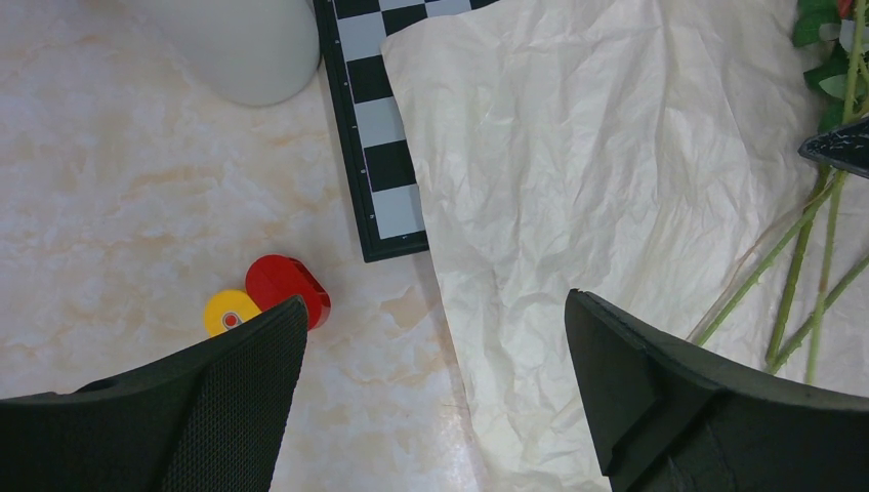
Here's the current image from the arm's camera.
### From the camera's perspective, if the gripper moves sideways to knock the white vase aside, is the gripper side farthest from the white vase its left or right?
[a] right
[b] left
[a] right

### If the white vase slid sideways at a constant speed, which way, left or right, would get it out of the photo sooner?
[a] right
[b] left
[b] left

